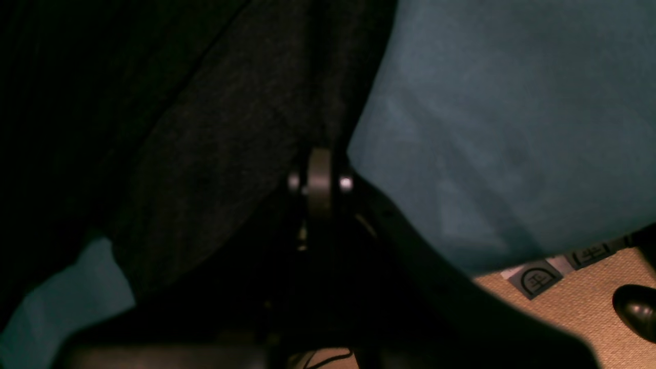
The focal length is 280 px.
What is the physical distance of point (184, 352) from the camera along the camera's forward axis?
0.037 metres

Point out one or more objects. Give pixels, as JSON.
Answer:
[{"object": "sleeve fabric", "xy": [205, 134]}]
